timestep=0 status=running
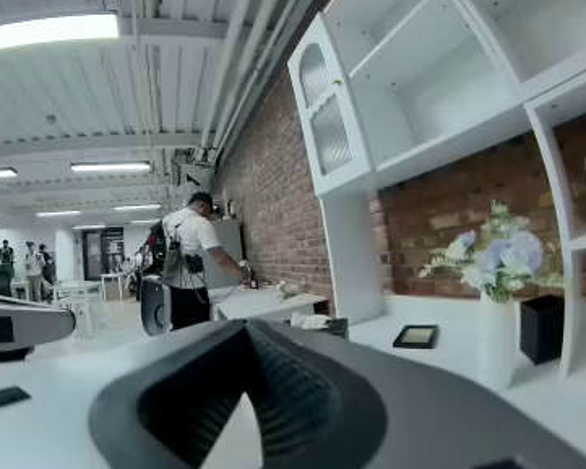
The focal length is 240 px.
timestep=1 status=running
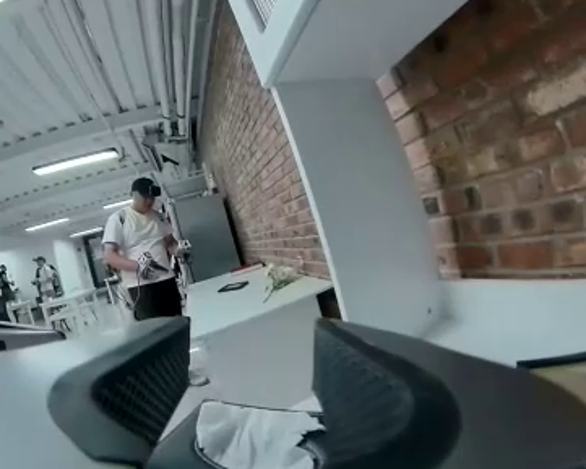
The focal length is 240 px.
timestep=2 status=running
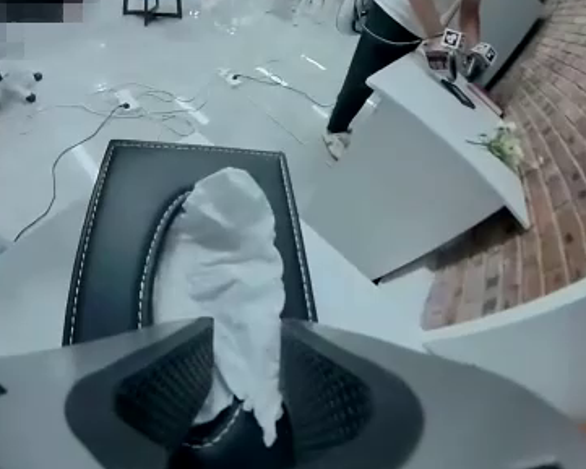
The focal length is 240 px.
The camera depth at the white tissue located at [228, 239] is 0.4 ft.
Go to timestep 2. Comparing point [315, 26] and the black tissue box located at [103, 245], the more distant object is point [315, 26].
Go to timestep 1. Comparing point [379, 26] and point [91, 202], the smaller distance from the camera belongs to point [379, 26].
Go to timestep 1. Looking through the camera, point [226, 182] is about 7.2 ft away.
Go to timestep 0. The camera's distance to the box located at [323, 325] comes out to 2.3 ft.
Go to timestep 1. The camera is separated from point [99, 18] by 3.3 ft.
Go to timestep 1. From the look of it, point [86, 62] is 4.3 ft from the camera.
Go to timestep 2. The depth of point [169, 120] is 3.8 ft.
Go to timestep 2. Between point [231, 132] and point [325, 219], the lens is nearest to point [325, 219].
